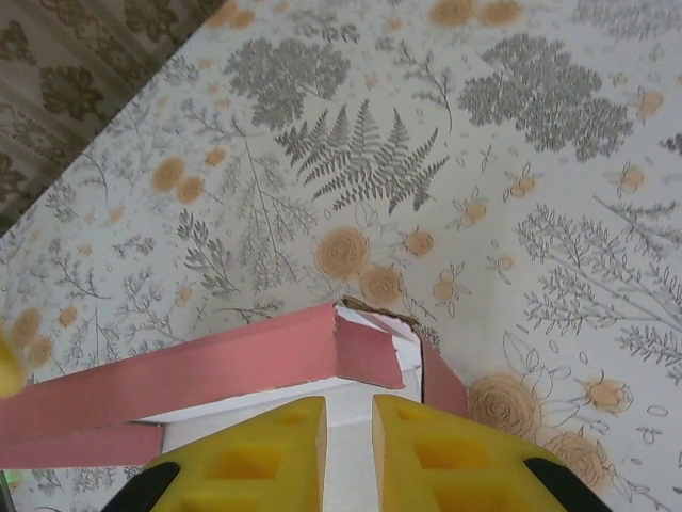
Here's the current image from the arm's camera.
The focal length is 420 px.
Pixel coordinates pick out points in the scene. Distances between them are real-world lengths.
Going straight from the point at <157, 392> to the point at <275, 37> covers forty centimetres.
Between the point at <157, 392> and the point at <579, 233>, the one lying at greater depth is the point at <579, 233>.
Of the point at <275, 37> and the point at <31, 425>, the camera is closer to the point at <31, 425>.
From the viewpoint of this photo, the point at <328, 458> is twenty-six centimetres away.
